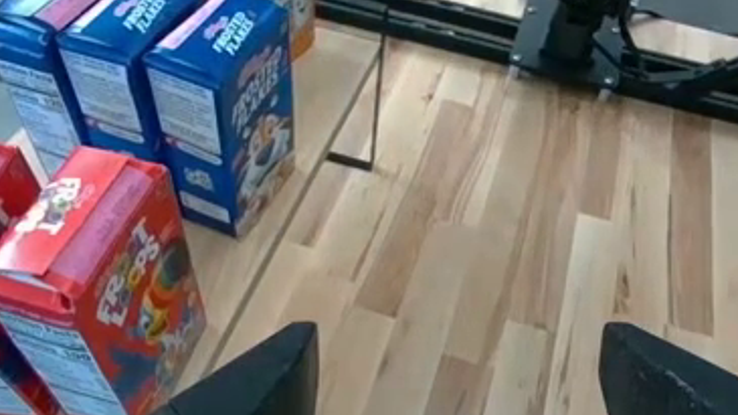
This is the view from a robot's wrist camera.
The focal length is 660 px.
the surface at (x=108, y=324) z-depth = 26.0 cm
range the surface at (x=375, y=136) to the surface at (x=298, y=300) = 21.3 cm
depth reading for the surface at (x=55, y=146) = 38.9 cm
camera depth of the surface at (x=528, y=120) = 71.9 cm
